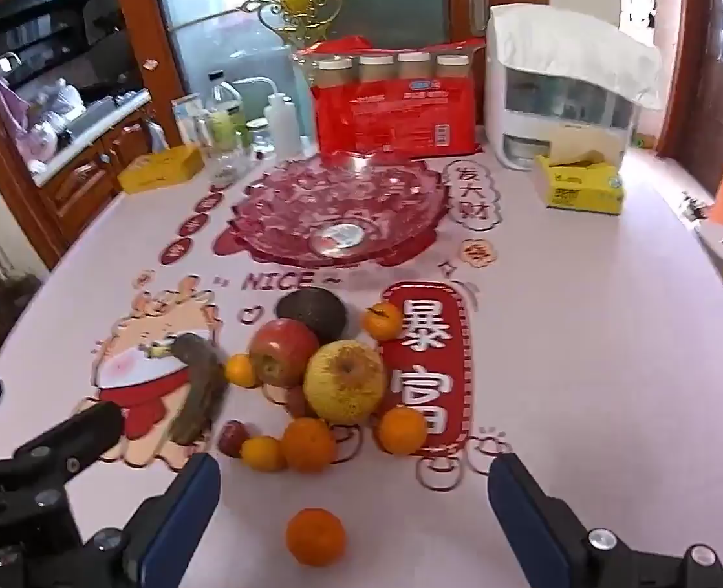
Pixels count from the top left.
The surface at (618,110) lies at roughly 51.3 cm from the camera.
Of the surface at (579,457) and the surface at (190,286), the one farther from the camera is the surface at (190,286).
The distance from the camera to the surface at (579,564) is 6.1 cm.
